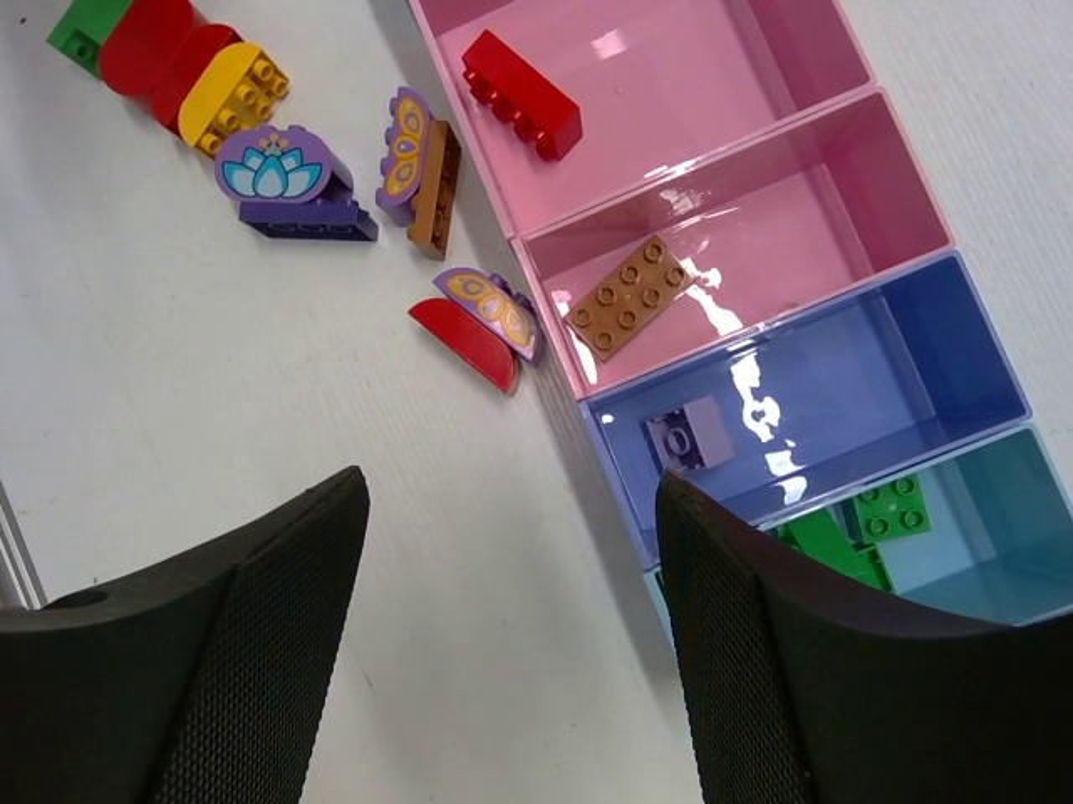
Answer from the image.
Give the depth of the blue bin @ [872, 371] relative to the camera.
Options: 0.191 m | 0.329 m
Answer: 0.329 m
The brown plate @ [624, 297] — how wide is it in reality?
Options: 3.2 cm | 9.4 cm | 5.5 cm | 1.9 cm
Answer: 3.2 cm
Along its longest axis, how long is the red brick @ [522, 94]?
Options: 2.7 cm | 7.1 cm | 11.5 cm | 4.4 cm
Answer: 7.1 cm
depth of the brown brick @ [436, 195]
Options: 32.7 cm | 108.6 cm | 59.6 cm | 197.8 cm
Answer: 32.7 cm
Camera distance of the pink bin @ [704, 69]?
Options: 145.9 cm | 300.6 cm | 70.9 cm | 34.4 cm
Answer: 34.4 cm
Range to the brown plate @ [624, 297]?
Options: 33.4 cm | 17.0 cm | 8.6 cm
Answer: 33.4 cm
